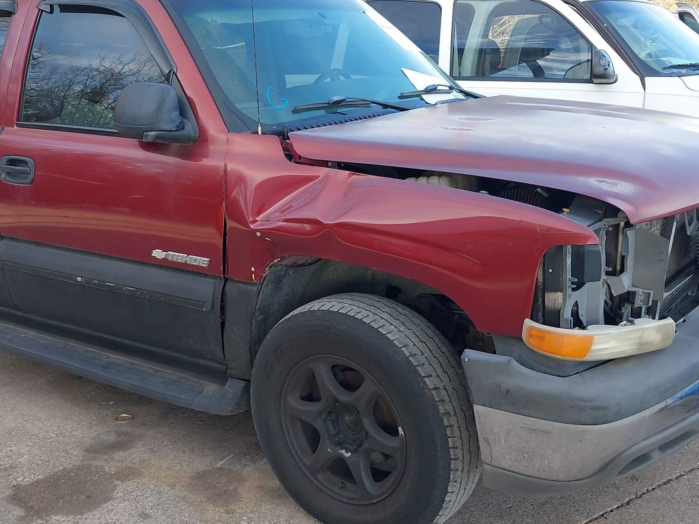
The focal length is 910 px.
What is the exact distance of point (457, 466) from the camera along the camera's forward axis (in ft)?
9.17

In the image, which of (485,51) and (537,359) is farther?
(485,51)

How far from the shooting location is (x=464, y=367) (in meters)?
2.72

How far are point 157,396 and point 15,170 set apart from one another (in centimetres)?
118

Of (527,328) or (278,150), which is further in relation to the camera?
(278,150)

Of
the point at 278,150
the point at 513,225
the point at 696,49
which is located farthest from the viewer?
the point at 696,49

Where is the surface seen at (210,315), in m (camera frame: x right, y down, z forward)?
(-0.52, 0.20, 3.34)

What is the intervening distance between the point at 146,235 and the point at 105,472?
0.96 metres

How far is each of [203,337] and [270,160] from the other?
750mm

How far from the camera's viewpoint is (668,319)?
9.48 ft

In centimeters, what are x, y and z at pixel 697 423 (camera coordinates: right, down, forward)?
(107, 50, 293)

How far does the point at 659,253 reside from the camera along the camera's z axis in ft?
9.98

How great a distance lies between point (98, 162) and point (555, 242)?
1.86 meters

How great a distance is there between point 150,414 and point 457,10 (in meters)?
3.96

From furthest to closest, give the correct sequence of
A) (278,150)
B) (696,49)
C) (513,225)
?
(696,49) → (278,150) → (513,225)

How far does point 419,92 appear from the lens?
12.9 ft

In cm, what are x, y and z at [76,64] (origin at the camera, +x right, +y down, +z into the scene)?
(-113, -82, 368)

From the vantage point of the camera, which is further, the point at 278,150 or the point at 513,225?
the point at 278,150

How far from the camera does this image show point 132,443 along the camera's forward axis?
3802mm

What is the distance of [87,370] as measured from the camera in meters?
3.71

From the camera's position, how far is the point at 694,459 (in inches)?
147

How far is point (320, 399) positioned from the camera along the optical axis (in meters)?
3.07

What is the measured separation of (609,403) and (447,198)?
2.42 feet
